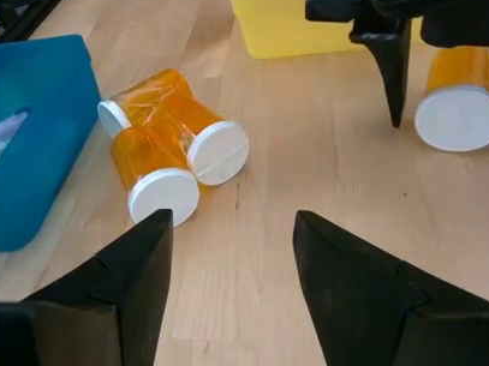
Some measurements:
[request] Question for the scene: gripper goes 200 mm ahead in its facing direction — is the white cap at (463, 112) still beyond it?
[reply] no
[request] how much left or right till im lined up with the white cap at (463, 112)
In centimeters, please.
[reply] right 14.6 cm
